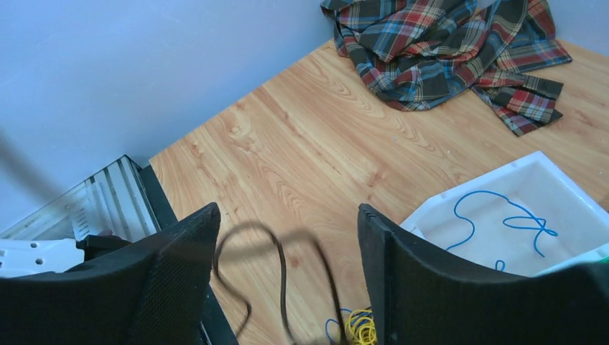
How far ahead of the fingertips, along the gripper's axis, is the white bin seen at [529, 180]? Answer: about 149mm
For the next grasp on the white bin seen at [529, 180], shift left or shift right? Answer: right
